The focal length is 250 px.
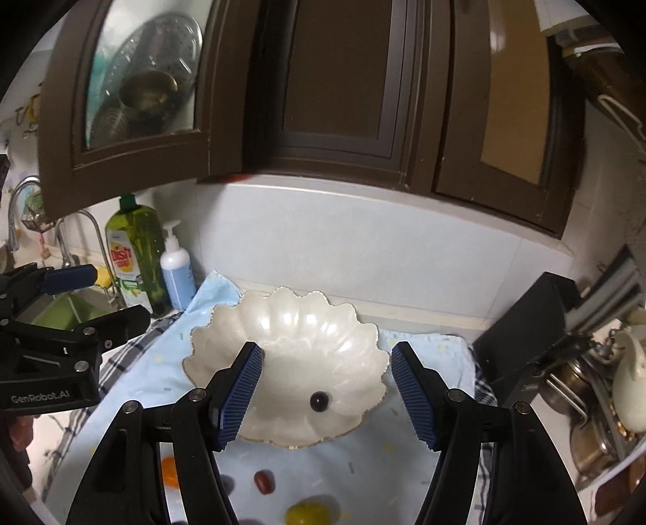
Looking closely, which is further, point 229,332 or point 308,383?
point 229,332

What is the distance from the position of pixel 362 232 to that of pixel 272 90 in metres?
0.364

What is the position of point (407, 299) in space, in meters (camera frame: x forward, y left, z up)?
(0.443, -0.149, -0.041)

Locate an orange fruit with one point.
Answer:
[170, 471]

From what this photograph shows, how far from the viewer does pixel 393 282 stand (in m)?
0.428

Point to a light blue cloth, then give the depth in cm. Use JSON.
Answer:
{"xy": [363, 465], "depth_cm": 24.7}

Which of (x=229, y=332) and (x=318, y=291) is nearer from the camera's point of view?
(x=229, y=332)

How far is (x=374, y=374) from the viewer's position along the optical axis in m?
0.323

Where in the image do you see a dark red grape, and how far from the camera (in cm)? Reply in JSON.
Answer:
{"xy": [265, 481], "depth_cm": 20.8}

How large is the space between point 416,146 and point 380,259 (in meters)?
0.214

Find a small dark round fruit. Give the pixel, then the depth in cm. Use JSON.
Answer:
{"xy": [320, 401], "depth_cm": 30.2}

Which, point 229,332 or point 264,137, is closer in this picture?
point 229,332

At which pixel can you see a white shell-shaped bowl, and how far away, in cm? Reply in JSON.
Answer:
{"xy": [291, 335], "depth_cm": 42.4}

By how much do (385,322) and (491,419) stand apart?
1.305 feet

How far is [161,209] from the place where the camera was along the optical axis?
409 mm

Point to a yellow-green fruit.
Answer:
(309,515)

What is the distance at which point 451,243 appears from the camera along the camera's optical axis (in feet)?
1.224

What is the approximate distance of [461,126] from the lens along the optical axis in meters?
0.324

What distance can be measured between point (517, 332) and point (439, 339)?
152mm

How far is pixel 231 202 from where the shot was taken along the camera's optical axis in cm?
38.9

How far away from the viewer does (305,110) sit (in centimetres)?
42.9

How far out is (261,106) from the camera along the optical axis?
0.421 meters

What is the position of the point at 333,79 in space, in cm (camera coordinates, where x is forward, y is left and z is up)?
(38.7, -1.4, 40.2)
